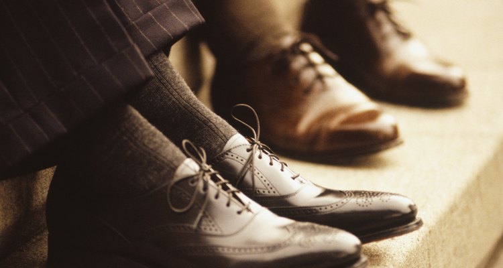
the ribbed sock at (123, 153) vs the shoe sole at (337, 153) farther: shoe sole
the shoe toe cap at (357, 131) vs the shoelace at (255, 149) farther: shoe toe cap
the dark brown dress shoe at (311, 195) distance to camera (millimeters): 762
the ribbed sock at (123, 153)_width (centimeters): 9.2
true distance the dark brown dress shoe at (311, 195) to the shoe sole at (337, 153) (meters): 0.283
